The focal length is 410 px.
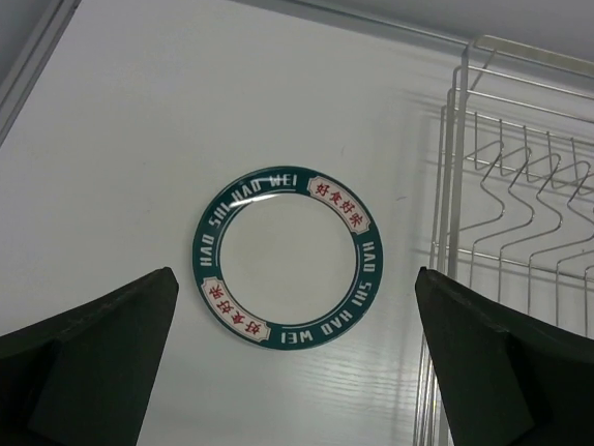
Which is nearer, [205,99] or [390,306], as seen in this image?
[390,306]

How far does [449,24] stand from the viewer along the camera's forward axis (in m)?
0.547

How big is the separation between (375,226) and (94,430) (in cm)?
33.9

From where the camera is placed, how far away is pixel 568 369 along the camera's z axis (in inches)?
2.39

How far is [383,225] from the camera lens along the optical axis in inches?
16.65

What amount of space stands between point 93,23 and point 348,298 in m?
0.431

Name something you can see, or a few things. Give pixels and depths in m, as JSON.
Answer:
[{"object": "green-rimmed plate", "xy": [289, 256], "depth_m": 0.401}]

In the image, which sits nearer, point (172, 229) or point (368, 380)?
point (368, 380)

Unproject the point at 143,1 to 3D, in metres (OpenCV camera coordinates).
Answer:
(-0.187, -0.270, 0.501)

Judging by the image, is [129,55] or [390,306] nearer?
[390,306]

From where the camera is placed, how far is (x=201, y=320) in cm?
37.2

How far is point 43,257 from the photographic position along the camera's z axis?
14.99 inches

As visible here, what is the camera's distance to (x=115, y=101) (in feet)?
1.466

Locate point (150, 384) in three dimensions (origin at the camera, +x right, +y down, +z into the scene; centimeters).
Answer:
(-4.6, 5.0, 12.7)

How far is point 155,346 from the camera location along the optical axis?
13.0 cm

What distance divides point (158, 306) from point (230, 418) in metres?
0.254

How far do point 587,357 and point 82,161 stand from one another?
0.451 meters

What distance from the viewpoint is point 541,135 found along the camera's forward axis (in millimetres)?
485
